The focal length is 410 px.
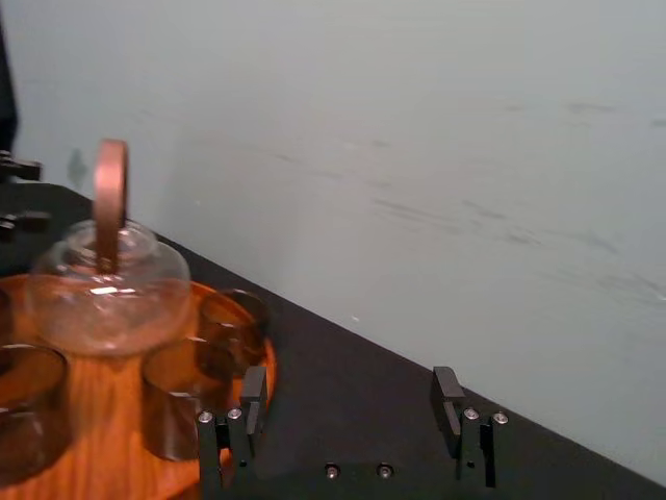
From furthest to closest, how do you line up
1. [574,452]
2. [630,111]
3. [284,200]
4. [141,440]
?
[284,200]
[574,452]
[630,111]
[141,440]

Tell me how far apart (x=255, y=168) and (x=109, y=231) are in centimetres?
24.3

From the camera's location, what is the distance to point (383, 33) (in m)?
0.409

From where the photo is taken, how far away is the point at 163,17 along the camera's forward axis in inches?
22.29

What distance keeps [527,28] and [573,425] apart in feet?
1.187

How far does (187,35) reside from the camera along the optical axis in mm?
550

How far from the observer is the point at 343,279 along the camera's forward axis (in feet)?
1.614

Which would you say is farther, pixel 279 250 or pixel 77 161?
pixel 77 161

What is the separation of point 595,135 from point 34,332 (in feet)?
1.719

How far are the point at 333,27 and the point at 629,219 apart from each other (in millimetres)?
340

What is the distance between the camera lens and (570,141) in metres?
0.344

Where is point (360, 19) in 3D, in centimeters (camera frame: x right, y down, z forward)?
(2.6, -24.4, 41.9)

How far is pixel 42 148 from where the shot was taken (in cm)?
82.1

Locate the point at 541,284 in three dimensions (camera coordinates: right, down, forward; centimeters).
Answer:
(19.1, 2.6, 37.8)

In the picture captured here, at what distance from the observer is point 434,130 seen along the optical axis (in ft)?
1.320

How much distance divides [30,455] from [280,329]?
0.254 metres

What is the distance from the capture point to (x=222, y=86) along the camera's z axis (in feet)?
1.756

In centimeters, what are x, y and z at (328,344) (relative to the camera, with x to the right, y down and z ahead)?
(-0.8, 9.7, 45.4)

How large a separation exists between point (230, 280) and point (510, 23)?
0.427 meters

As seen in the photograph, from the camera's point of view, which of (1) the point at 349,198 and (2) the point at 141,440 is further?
(1) the point at 349,198

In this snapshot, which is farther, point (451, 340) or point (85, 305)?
point (451, 340)

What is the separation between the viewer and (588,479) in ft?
1.101

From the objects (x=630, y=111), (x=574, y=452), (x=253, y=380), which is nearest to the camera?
(x=253, y=380)
